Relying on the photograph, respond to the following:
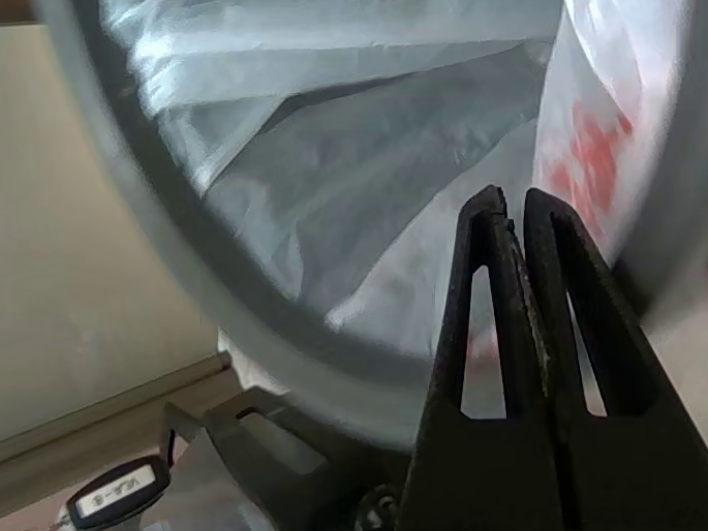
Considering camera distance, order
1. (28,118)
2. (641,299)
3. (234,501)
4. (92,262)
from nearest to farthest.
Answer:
(641,299) → (234,501) → (28,118) → (92,262)

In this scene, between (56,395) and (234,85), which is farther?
(56,395)

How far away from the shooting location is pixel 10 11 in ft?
1.825

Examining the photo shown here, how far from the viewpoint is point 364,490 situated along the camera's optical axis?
0.425 m

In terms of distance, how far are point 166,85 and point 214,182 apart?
0.038 m

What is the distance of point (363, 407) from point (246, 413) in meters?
0.390

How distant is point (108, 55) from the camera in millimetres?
254

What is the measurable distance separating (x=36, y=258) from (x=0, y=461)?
46.6cm

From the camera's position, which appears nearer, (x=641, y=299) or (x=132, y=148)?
(x=641, y=299)

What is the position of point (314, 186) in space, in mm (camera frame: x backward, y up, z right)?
(-239, 28, -13)

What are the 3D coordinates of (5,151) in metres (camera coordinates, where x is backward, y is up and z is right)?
(-0.848, 0.135, -0.398)

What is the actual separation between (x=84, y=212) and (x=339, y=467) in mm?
653

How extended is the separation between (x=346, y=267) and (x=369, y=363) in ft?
0.143

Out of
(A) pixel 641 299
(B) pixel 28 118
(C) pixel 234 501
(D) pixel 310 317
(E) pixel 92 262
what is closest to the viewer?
(A) pixel 641 299

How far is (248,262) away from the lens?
238mm

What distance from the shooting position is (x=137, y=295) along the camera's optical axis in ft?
3.713

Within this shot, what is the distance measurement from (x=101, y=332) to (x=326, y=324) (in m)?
1.024

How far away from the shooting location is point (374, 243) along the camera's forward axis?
229 mm

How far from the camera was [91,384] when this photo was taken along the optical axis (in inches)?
49.16

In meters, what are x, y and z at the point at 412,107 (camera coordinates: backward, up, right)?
(-0.242, 0.058, 0.022)

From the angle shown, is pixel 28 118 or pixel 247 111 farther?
pixel 28 118

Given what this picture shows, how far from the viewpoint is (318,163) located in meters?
0.241

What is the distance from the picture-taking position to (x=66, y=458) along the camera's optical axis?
1.275 m
